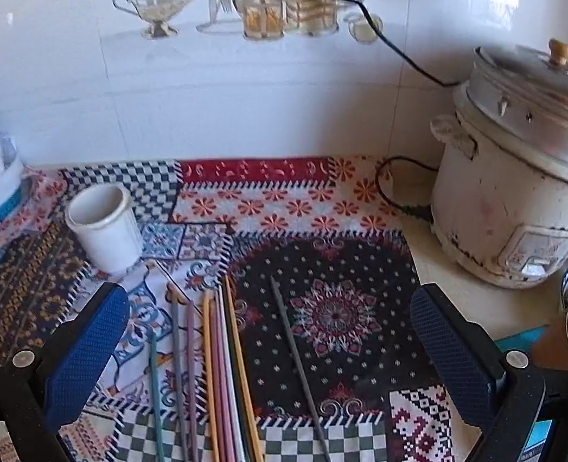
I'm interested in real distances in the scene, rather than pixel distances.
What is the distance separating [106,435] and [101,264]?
0.749 feet

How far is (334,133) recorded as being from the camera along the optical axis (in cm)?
50.2

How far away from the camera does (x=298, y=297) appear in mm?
402

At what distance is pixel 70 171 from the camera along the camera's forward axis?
0.529m

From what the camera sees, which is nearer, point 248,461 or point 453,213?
point 248,461

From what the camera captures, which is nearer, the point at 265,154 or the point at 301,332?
the point at 301,332

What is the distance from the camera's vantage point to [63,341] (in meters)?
0.074

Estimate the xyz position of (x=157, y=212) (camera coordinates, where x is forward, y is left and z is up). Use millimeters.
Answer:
(503, 199, 27)

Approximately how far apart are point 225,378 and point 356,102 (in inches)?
16.02

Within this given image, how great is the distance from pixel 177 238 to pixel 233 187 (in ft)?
0.438

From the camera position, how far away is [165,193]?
1.755ft

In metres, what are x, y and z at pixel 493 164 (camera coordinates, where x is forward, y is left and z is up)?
(0.304, -0.227, 0.065)

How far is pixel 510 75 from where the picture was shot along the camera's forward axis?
0.839 feet

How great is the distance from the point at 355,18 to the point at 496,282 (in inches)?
15.54

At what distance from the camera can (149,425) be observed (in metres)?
0.282

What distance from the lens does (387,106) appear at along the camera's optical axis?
46.6cm

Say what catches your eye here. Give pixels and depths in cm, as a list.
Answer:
- patterned patchwork cloth (332, 204): 51.7 cm
- rice cooker (527, 172): 27.0 cm
- white ceramic cup (104, 226): 35.8 cm

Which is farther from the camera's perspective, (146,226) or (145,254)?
(146,226)
